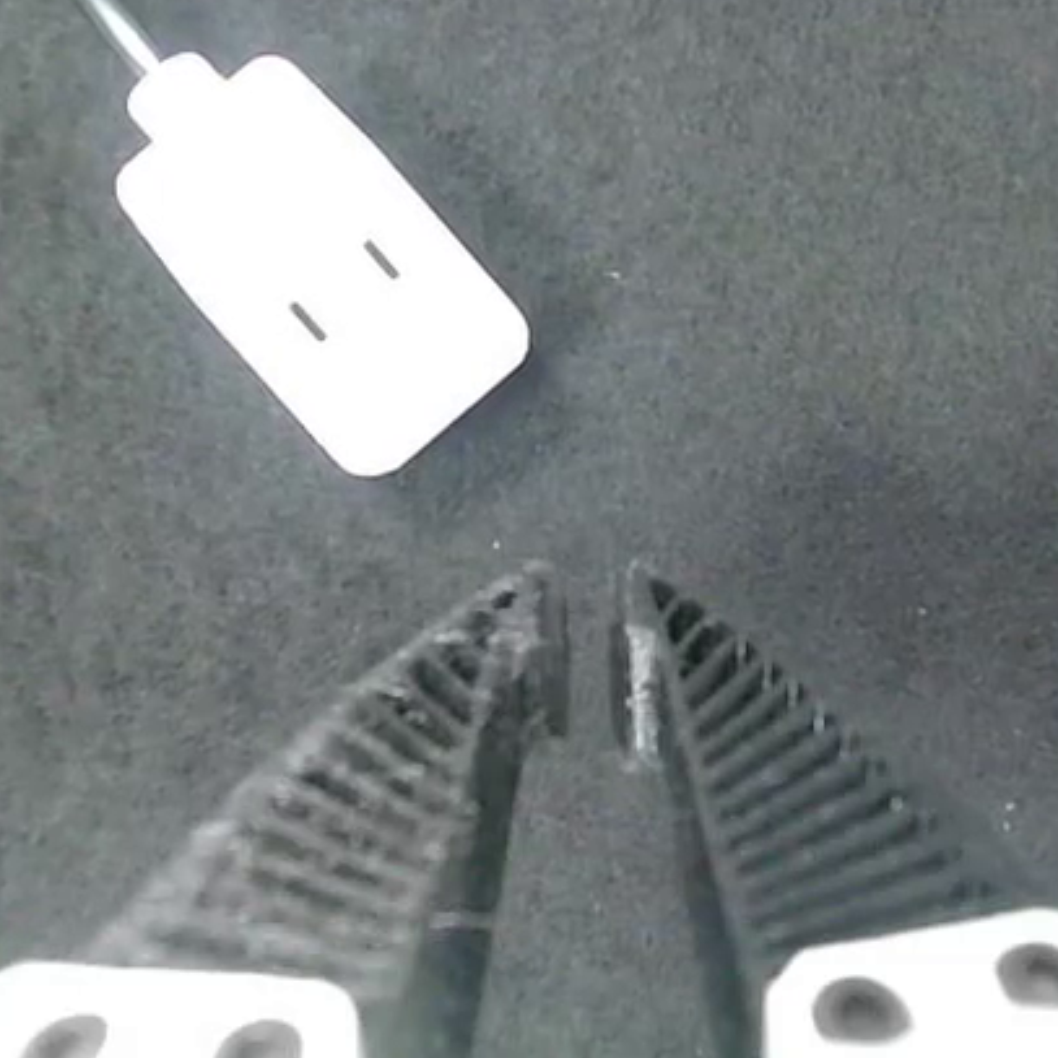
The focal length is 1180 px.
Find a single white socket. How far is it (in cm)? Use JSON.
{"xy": [328, 297], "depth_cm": 15.0}
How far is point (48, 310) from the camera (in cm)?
16.5
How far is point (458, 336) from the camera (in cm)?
15.2
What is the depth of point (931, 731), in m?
0.18
